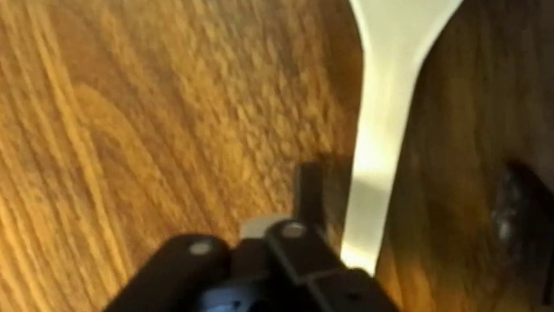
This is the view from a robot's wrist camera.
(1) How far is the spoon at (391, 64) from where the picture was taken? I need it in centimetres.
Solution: 15.1 cm.
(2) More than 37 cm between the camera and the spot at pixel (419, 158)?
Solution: No.
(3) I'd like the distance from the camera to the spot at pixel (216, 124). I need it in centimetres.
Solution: 17.5 cm.
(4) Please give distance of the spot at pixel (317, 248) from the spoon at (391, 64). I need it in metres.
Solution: 0.056 m.
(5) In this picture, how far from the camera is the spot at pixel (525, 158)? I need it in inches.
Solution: 6.4 in.
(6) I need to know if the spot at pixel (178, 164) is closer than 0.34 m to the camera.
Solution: Yes.
